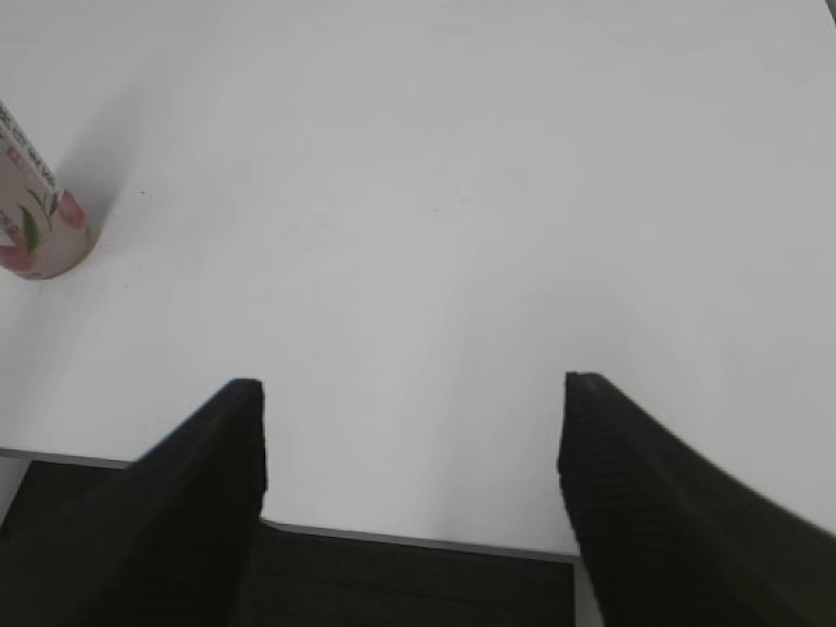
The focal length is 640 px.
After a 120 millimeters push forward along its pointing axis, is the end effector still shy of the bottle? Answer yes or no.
Yes
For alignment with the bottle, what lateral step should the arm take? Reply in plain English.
Looks like 227 millimeters to the left.
